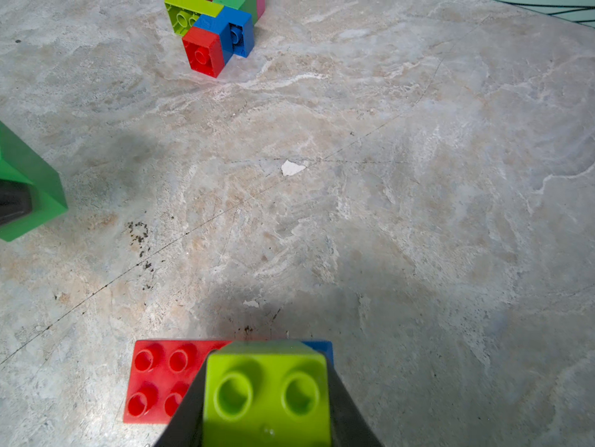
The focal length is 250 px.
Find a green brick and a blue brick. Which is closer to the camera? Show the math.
Green brick: at (265, 379), depth ≈ 6.3 cm
Blue brick: at (238, 19), depth ≈ 25.3 cm
Compare the depths: 6.3 < 25.3
Closer: green brick
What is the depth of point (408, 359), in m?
0.171
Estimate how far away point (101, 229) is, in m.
0.210
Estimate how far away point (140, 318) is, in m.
0.184
